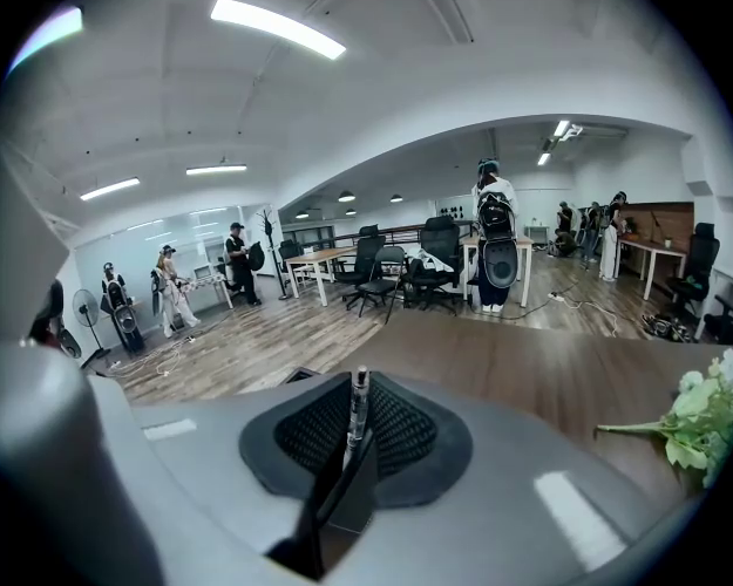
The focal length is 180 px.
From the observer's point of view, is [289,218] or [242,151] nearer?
[242,151]

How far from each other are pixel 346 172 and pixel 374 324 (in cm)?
284.0

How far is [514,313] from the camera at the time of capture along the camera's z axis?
1729 millimetres

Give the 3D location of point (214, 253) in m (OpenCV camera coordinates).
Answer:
(-4.122, -1.041, 3.833)

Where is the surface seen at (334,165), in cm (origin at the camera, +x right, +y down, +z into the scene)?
(-61.0, -249.4, 298.6)

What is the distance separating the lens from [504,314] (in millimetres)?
1754

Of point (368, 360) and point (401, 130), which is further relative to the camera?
point (401, 130)

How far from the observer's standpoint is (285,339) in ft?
6.544

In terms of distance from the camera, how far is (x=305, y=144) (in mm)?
3208

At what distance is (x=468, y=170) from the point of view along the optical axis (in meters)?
3.848

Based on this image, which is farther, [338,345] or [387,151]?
[387,151]

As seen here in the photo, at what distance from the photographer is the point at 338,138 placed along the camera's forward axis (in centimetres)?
268.5

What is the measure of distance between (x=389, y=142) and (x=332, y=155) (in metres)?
1.331

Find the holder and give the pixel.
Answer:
(300, 375)

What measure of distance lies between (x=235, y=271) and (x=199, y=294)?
1.748 meters

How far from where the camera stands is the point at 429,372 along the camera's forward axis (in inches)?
12.06

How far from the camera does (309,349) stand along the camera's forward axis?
1.747m

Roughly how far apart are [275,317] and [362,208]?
14.658 feet

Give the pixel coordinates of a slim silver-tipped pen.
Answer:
(358,402)
